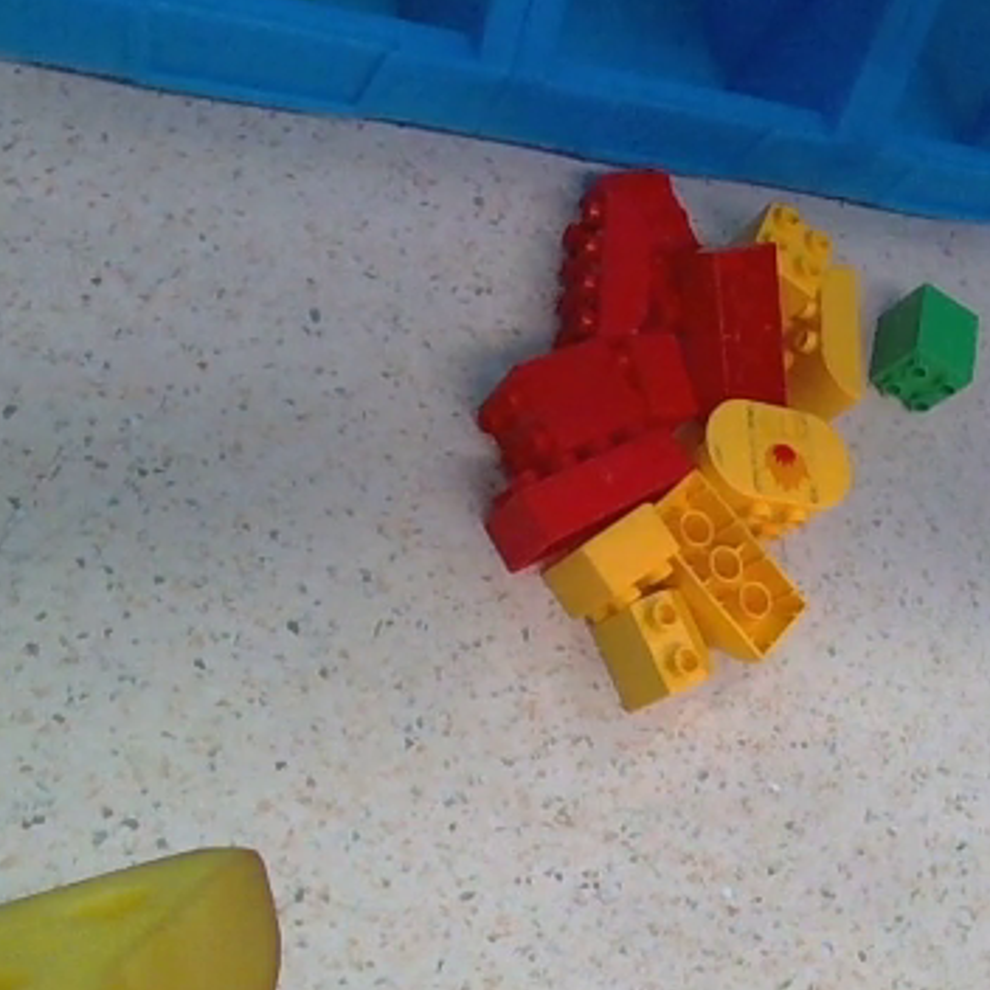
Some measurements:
Question: In the tool frame, what's the up-or-down component of the offset to the blue tray seen at x=693, y=105 from the tool axis? A rough figure will do.
Answer: up by 2 cm

Question: Depth to the blue tray seen at x=693, y=105, please. A rough figure will do.
Answer: 40 cm

